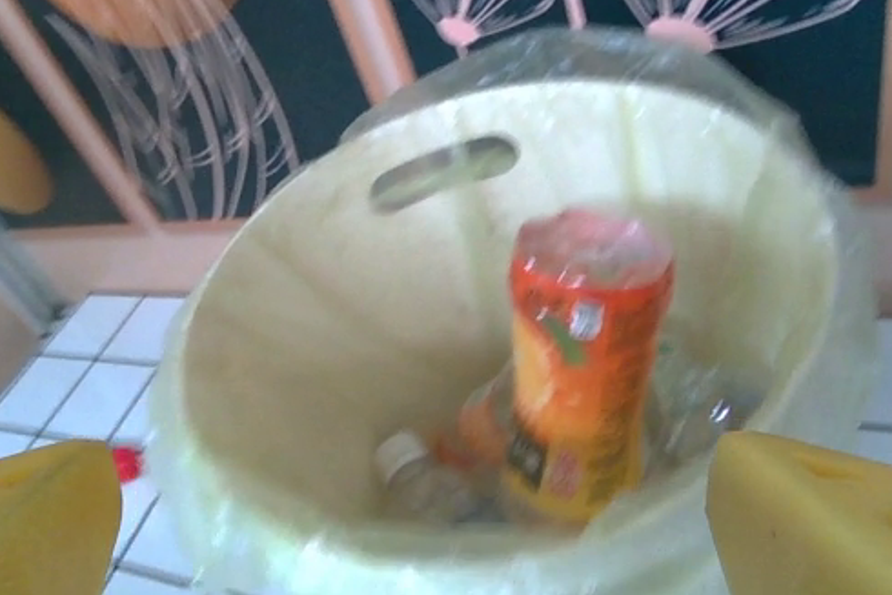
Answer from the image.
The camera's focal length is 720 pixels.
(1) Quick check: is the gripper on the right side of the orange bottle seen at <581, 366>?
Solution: No
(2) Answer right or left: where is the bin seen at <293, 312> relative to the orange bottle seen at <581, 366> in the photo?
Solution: Left
